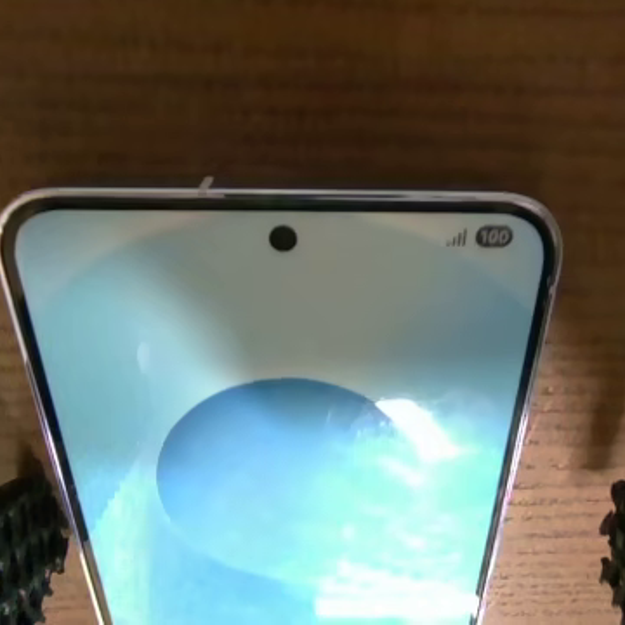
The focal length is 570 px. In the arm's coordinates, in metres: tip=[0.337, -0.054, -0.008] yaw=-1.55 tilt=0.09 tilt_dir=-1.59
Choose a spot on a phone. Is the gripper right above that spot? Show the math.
Phone: at (282, 417)
Where the gripper would land: (335, 513)
Offset right in the image ≈ -0.008 m
Offset up in the image ≈ 0.024 m
Image right, in the arm's axes = (cos(yaw), sin(yaw)) = (cos(-1.55), sin(-1.55)) = (0.021, -1.000)
Image up, in the arm's axes = (-sin(yaw), cos(yaw)) = (1.000, 0.021)
Move = offset right × image right + offset up × image up = -0.008 × (0.021, -1.000) + 0.024 × (1.000, 0.021) = (0.024, 0.009) m
New position = tip + move = (0.337, -0.054) + (0.024, 0.009) = (0.361, -0.045) m
Length of the move = √(0.024² + 0.009²) = 0.026 m
Lined up (within 0.02 m)? 0.026 ≥ 0.02, so no
